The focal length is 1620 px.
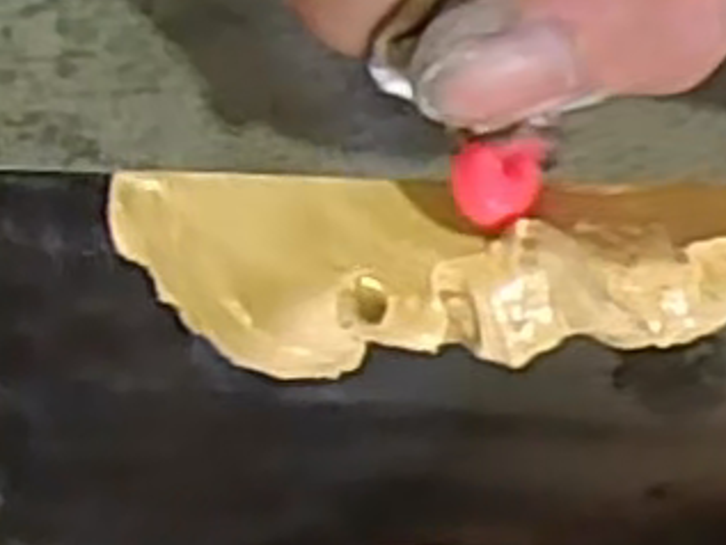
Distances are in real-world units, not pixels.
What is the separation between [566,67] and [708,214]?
0.028m

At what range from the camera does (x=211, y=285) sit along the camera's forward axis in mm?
206

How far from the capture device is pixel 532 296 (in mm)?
193

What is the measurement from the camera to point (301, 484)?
0.219 meters

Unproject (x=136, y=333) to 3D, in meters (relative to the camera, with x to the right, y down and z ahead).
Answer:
(-0.031, 0.008, 0.219)

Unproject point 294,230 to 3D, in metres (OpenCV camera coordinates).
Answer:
(-0.009, -0.005, 0.203)

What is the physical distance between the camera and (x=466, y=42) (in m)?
0.178

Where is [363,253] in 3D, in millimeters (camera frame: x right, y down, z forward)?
(0, -2, 200)

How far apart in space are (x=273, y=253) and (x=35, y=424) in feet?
0.156

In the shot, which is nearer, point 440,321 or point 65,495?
point 440,321

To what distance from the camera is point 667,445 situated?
20.9 cm

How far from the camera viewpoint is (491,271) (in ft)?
0.634

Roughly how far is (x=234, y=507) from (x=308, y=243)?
0.043 metres

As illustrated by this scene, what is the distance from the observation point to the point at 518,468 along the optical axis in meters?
0.213

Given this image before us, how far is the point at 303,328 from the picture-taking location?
0.660ft

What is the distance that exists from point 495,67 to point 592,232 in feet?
0.085

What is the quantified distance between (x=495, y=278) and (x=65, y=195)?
0.061 meters

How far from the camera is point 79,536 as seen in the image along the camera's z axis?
9.05 inches
